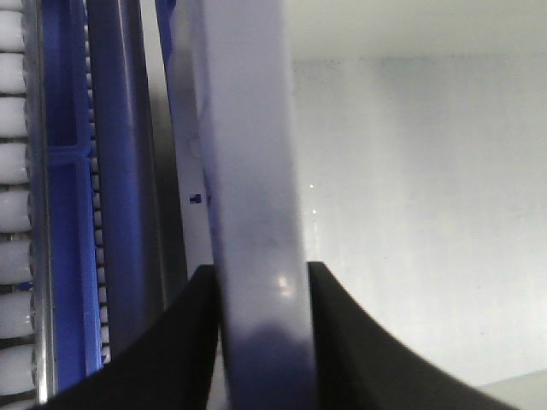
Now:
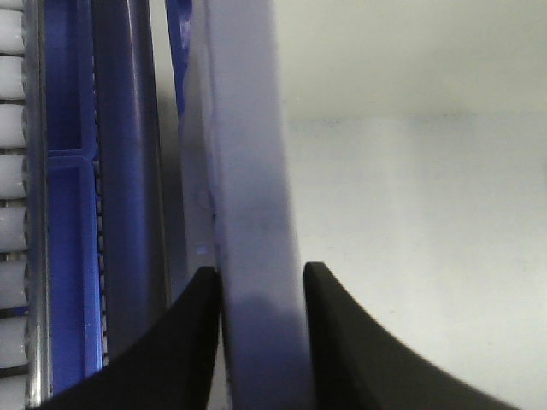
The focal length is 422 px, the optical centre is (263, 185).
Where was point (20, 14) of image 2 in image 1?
[20, 14]
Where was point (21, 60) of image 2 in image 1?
[22, 56]
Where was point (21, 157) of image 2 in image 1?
[24, 146]
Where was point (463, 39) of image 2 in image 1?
[419, 31]
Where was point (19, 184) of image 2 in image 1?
[22, 169]
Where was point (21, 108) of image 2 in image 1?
[23, 100]
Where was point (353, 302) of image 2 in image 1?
on the gripper
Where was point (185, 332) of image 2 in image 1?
on the gripper
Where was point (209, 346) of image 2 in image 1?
on the gripper
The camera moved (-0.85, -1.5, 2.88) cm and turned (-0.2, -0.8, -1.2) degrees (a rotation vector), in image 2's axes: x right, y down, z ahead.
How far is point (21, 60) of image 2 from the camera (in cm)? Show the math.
Same point in image 1: (22, 56)
Lens distortion: small
Without the rotation = (22, 56) rotated by (0.2, 0.8, 1.2) degrees = (32, 50)
Parallax in x = 32 - 21 = 11 px
Pixels from centre = 32 - 263 = -231 px
Depth = (focal length × move right - pixels from centre × move ahead) / parallax = (422 × (-0.85) - (-231) × 2.88) / 11 = (-358.7 - (-665.28)) / 11 = 306.58 / 11 = 27.9 cm
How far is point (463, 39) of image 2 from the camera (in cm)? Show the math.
Same point in image 1: (419, 31)
Lens distortion: small
Without the rotation = (419, 31) rotated by (0.2, 0.8, 1.2) degrees = (429, 32)
Parallax in x = 429 - 463 = -34 px
Pixels from centre = 429 - 263 = 166 px
Depth = (focal length × move right - pixels from centre × move ahead) / parallax = (422 × (-0.85) - 166 × 2.88) / (-34) = (-358.7 - 478.08) / (-34) = -836.78 / (-34) = 24.6 cm
